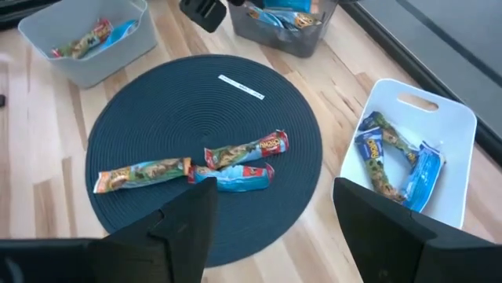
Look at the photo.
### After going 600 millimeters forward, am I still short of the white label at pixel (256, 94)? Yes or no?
no

